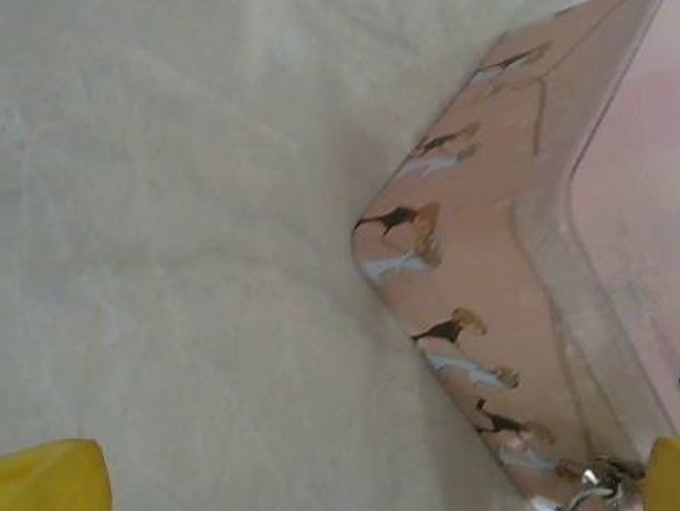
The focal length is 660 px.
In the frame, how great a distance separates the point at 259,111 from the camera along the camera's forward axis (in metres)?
0.217

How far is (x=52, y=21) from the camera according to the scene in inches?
6.85

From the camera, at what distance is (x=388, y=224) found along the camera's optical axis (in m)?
0.229

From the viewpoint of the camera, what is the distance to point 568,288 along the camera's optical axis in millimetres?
191

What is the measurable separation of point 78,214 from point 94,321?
2.8 cm

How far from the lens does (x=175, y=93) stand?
7.75 inches

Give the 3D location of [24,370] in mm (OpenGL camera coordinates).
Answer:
(-76, -28, -163)

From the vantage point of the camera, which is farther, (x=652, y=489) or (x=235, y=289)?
(x=235, y=289)

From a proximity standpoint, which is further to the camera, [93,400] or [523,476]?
[523,476]

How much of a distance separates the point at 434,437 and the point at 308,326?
0.252 feet

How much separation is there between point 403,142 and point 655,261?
105 mm

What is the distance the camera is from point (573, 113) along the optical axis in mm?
209

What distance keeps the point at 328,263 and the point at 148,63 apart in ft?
0.287

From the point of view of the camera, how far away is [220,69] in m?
0.208

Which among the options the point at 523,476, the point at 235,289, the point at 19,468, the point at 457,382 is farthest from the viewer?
the point at 523,476

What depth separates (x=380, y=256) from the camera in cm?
23.2

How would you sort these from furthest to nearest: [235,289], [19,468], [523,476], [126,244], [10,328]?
[523,476]
[235,289]
[126,244]
[10,328]
[19,468]

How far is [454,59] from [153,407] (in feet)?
0.651

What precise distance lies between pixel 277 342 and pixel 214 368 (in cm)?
2.5

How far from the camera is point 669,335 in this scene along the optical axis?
21.6cm

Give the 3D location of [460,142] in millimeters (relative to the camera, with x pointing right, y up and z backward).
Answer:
(46, 43, -245)

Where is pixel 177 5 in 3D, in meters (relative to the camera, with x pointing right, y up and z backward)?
(-0.049, 0.076, -0.199)
